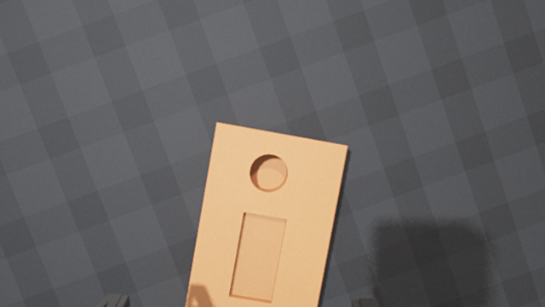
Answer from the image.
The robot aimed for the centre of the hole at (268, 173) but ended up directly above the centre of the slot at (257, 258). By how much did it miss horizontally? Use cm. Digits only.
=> 3.8
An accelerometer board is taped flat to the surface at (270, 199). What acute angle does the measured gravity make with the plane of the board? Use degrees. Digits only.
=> 90
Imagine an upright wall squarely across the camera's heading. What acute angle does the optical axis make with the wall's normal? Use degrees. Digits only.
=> 86
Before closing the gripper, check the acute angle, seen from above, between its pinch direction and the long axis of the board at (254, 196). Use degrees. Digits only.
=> 81
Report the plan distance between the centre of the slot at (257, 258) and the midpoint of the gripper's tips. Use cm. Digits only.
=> 0.6
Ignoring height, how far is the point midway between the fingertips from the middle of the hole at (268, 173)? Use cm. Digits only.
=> 3.6
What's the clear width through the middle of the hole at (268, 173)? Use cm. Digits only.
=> 1.7
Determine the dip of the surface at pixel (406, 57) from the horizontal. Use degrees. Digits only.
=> 0
